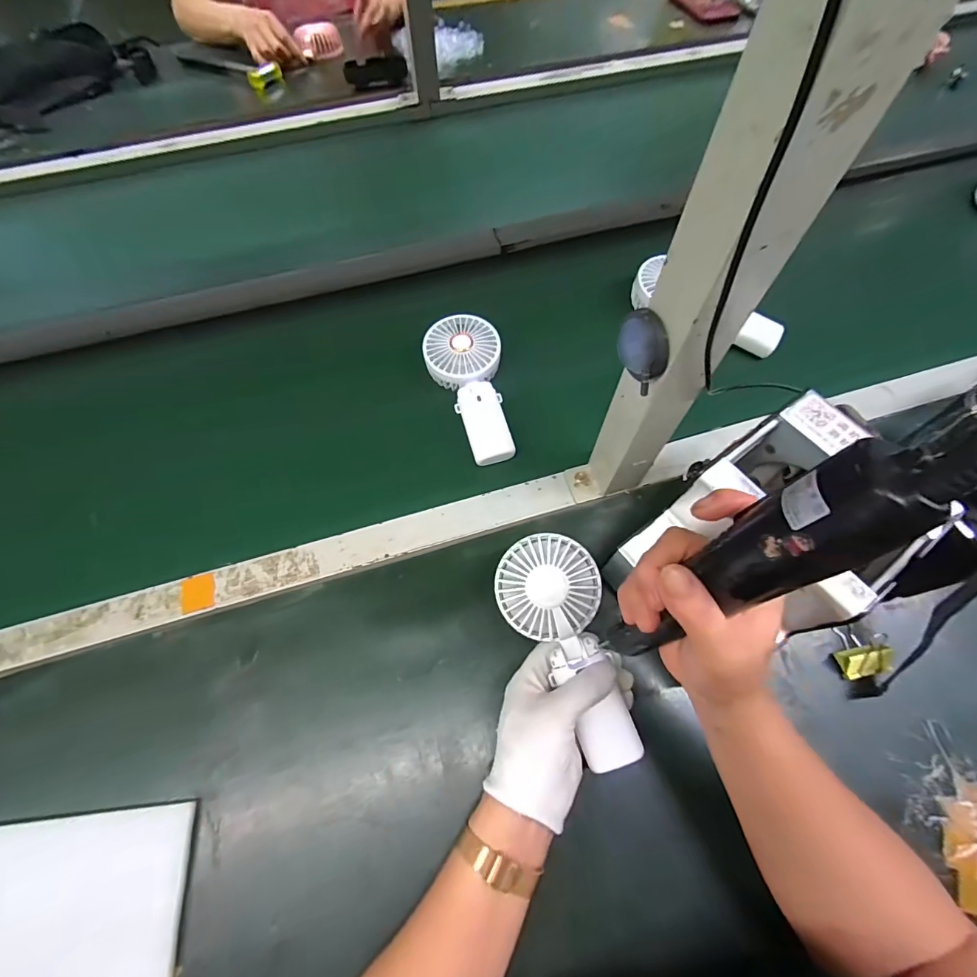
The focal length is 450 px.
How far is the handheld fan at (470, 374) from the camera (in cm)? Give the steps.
Edge pixels: (458, 313), (479, 466)
Real size ≈ 17.6 cm
Apparent size = √((479 − 458)² + (466 − 313)²) = 154 px
Distance = focal length × real size / apparent size = 450 × 17.6 / 154 = 51.4 cm
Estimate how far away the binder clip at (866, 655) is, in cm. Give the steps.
Edge pixels: (830, 654), (894, 654)
Real size ≈ 5.5 cm
Apparent size = 894 − 830 = 64 px
Distance = focal length × real size / apparent size = 450 × 5.5 / 64 = 38.7 cm
